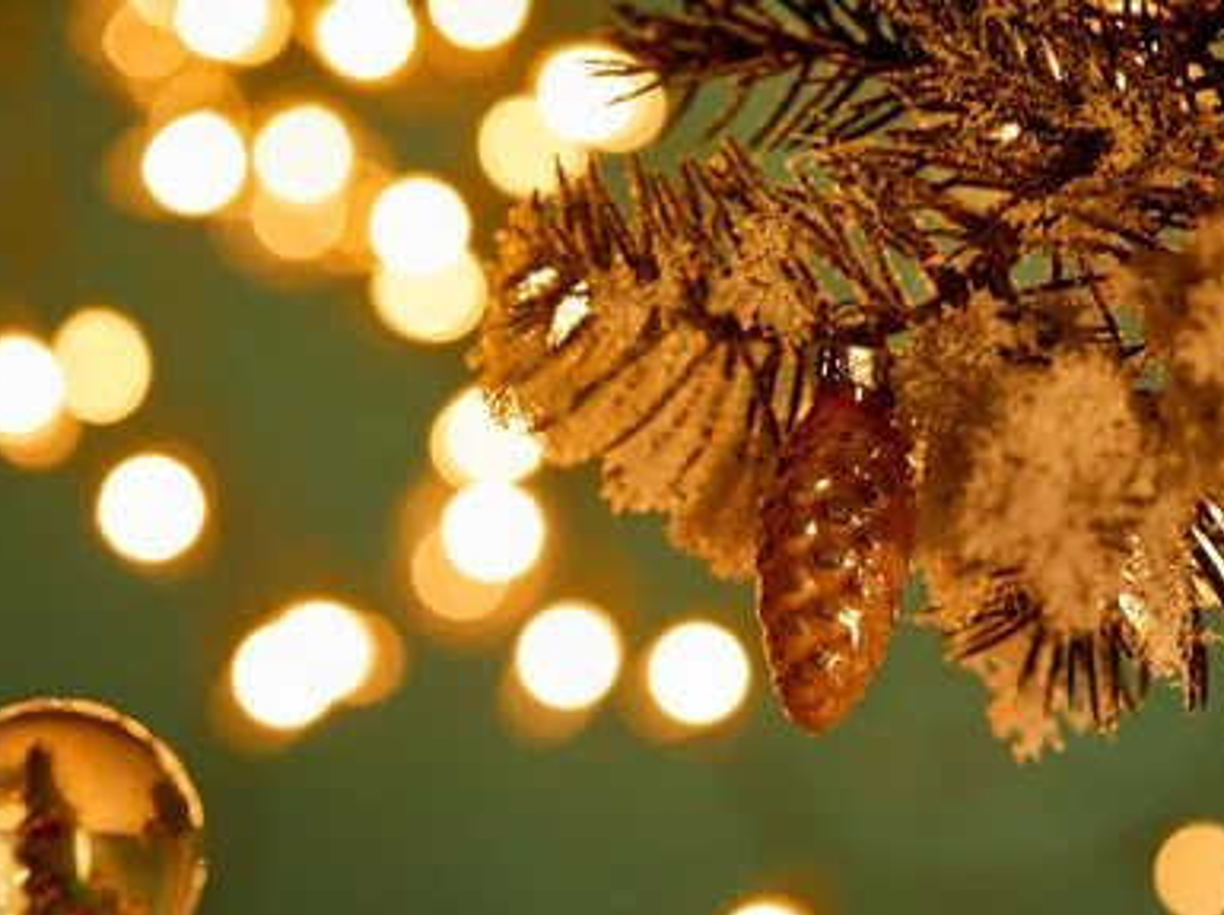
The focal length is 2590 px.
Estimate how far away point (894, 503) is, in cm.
37.4
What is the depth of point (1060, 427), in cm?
33.4
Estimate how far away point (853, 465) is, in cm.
37.3
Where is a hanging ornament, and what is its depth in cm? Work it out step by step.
Location: (834, 541)
Opposite edges: (812, 732), (859, 344)
Span in pixels = √((859 - 812)² + (732 - 344)²) = 391 px
Real span ≈ 5.6 cm
Depth = focal length × real span / span in pixels = 2590 × 5.6 / 391 = 37.1 cm
